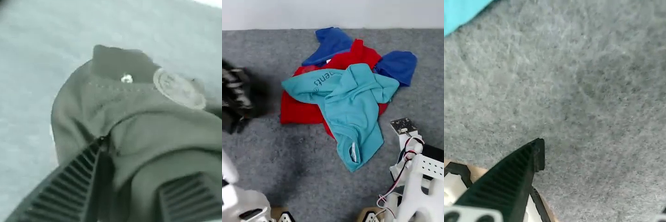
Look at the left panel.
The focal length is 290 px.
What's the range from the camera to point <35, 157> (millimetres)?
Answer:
389
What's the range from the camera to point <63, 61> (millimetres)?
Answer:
438
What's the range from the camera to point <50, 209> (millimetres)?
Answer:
90
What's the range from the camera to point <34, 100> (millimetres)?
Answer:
421
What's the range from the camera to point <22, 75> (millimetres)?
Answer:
440
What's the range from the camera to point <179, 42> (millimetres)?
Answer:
421
